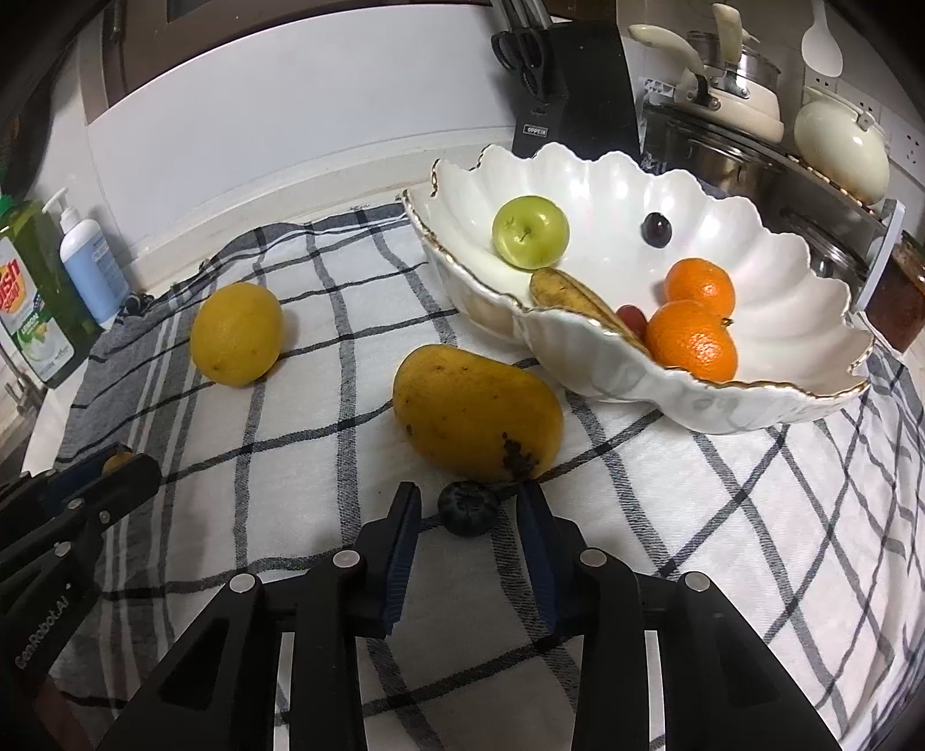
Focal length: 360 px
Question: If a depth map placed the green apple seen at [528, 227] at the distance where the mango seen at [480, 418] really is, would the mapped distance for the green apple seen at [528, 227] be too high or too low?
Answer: too low

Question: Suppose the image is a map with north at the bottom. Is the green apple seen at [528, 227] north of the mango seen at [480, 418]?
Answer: no

